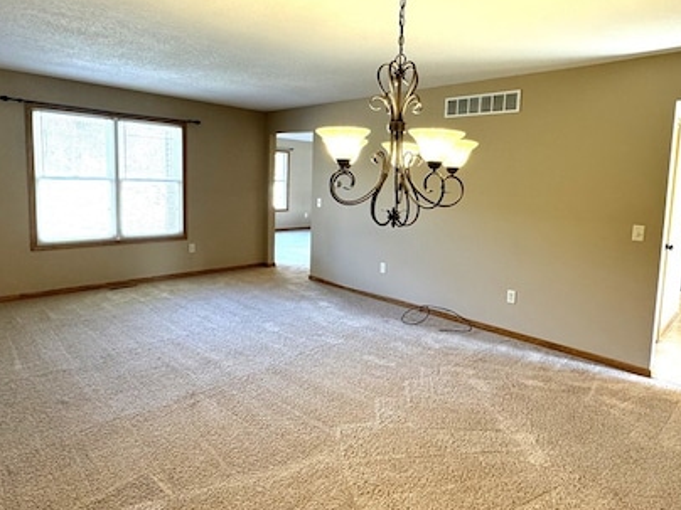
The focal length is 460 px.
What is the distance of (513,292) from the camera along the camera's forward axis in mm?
4296

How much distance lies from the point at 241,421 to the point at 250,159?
4913 millimetres

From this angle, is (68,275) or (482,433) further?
(68,275)

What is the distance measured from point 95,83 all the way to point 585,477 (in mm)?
5927

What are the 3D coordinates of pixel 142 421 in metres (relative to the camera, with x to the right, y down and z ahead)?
(-1.13, 0.95, 2.87)

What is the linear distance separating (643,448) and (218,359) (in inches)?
114

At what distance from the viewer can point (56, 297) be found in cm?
549

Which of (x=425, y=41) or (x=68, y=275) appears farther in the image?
(x=68, y=275)

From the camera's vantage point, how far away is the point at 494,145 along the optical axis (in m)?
4.31

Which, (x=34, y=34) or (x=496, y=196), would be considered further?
(x=496, y=196)

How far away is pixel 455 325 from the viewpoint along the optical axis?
464cm

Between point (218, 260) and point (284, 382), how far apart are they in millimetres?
3980

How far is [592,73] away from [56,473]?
14.4ft

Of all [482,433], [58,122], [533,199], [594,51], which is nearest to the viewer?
[482,433]

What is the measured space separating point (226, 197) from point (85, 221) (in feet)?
6.01

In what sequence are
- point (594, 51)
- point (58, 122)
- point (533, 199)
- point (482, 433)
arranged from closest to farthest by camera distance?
point (482, 433) → point (594, 51) → point (533, 199) → point (58, 122)

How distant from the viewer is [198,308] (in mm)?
5108

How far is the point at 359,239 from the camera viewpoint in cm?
582

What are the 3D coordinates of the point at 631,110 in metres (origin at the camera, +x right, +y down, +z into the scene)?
(2.27, -1.13, 3.37)

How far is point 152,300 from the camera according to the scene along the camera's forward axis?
5430mm

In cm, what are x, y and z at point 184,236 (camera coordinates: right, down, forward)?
(-211, -28, 657)

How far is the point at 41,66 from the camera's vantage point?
467cm

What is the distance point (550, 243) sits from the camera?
3.98 metres
